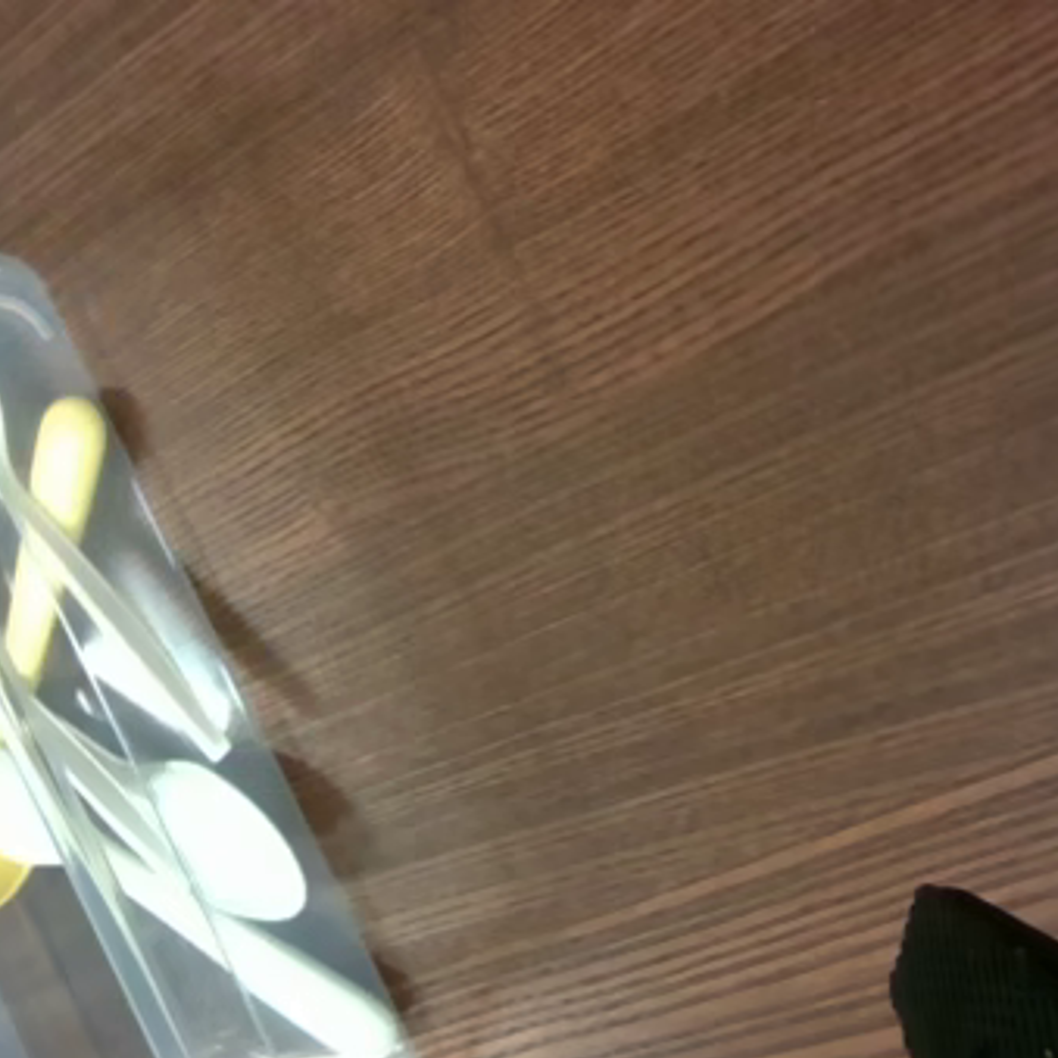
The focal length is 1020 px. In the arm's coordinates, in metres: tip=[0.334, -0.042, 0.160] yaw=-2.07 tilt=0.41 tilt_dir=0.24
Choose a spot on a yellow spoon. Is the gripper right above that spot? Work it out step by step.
Yellow spoon: pixel (73, 438)
Where the gripper would land: (601, 613)
Error right in the image ≈ -0.147 m
Error up in the image ≈ 0.043 m
Image right, in the arm's axes = (cos(yaw), sin(yaw)) = (cos(-2.07), sin(-2.07)) = (-0.479, -0.878)
Image up, in the arm's axes = (-sin(yaw), cos(yaw)) = (0.878, -0.479)
Move = error right × image right + error up × image up = -0.147 × (-0.479, -0.878) + 0.043 × (0.878, -0.479) = (0.108, 0.108) m
Target = tip + move = (0.334, -0.042) + (0.108, 0.108) = (0.442, 0.066) m
Length of the move = √(0.108² + 0.108²) = 0.153 m
Lined up (within 0.02 m)? 0.153 ≥ 0.02, so no
